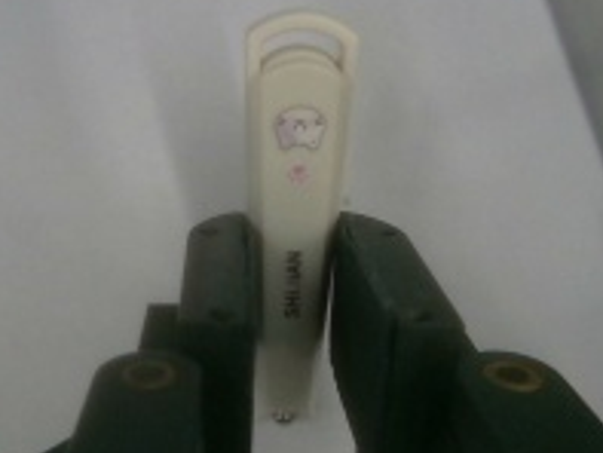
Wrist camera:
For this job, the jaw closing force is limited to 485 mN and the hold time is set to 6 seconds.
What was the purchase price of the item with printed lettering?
The photo cannot show its price
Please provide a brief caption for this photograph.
Cream clipper held by dark gripper
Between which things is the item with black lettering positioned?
Between the two dark gripper fingers
between the cream clip at (301, 185) and the spot at (460, 182) which is further from camera
the spot at (460, 182)
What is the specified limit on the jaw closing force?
485 mN
